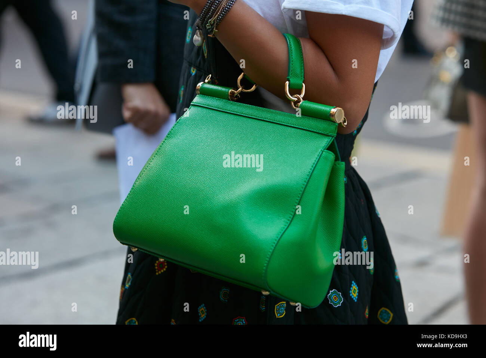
I'd like to know the width of the blurred shoe near (52, 114). Reply in plain English.

For the blurred shoe near (52, 114), the width is 0.09 m.

How broad is the green leather handbag near (245, 191)? Reply in plain English.

The green leather handbag near (245, 191) is approximately 0.26 m in width.

the depth at the blurred shoe near (52, 114)? Reply in plain English.

Relative to the camera, the blurred shoe near (52, 114) sits at a depth of 3.66 m.

Find the distance between the green leather handbag near (245, 191) and the camera. Reply in plain English.

The distance between the lens and the green leather handbag near (245, 191) is 1.05 m.

